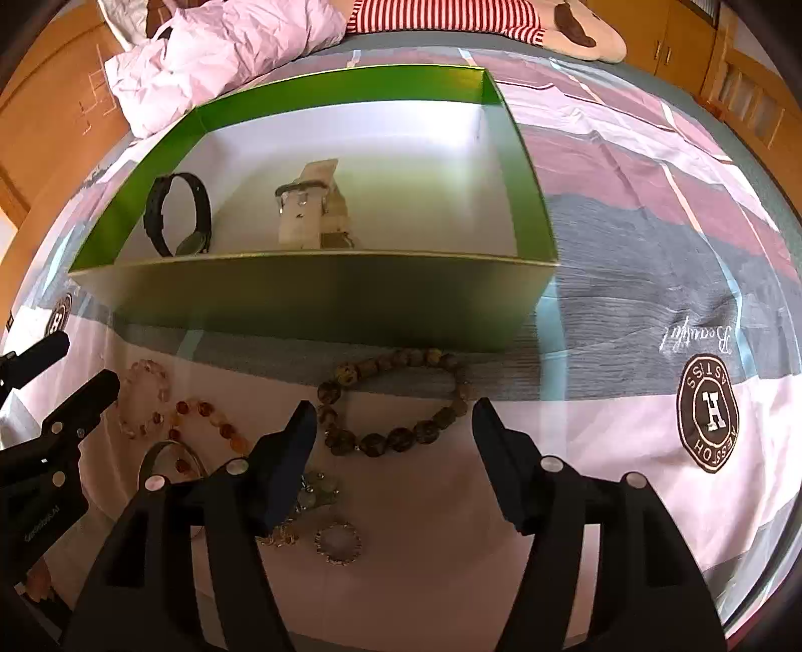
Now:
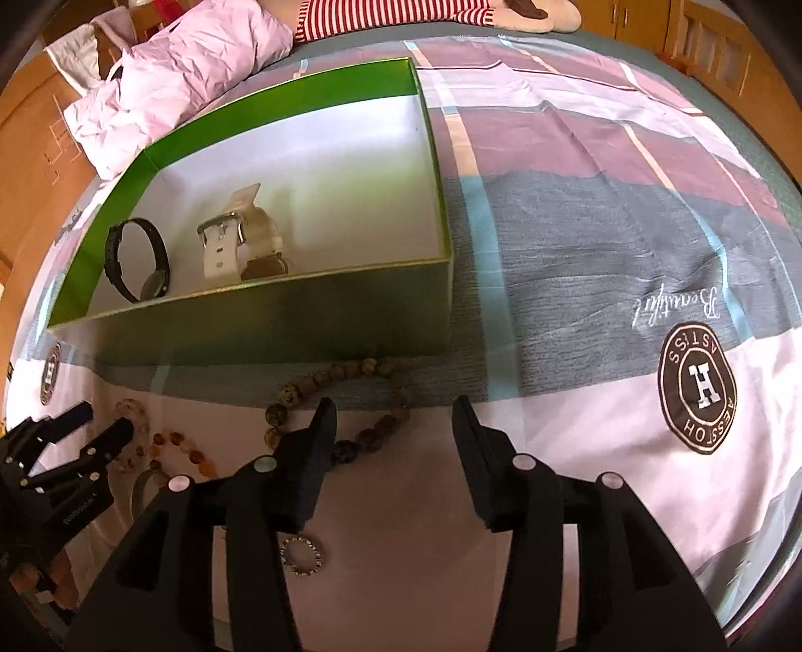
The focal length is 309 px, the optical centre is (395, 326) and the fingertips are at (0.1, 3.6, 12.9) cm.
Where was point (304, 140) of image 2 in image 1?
[361, 129]
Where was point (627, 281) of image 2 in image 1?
[658, 309]
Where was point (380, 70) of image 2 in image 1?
[450, 75]
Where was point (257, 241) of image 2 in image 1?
[330, 216]
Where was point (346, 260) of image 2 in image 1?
[424, 246]
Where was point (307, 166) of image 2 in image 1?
[364, 154]
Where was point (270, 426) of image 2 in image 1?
[322, 403]
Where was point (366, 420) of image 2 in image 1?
[426, 410]
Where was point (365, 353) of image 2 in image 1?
[430, 343]
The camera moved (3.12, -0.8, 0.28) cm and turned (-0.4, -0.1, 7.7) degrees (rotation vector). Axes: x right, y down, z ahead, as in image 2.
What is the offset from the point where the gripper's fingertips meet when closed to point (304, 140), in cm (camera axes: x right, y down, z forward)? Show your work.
In image 1: (361, 129)
Lens distortion: too large to triangulate
Depth ≈ 22.3 cm
Right of the camera ≈ -7.9 cm
Down from the camera ≈ -16.1 cm
Offset = (right, down, depth) − fingertips = (-7.9, -16.1, 22.3) − (0.1, 3.6, 12.9) = (-8.0, -19.7, 9.4) cm
Between the fingers? no
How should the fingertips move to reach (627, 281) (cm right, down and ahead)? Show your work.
In image 1: (658, 309)
Lens distortion: too large to triangulate
Depth ≈ 14.1 cm
Right of the camera ≈ 13.4 cm
Down from the camera ≈ -2.7 cm
Offset = (right, down, depth) − fingertips = (13.4, -2.7, 14.1) − (0.1, 3.6, 12.9) = (13.3, -6.3, 1.2) cm
Between the fingers? no
